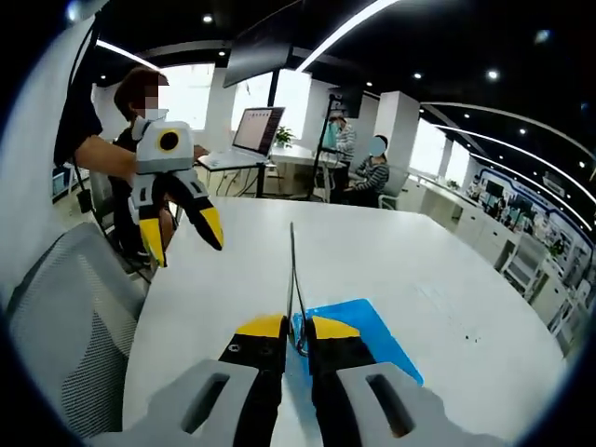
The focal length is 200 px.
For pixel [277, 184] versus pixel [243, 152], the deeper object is pixel [277, 184].
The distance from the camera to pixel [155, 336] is 18.9 cm.
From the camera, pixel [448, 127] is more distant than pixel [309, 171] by 115.7 cm.
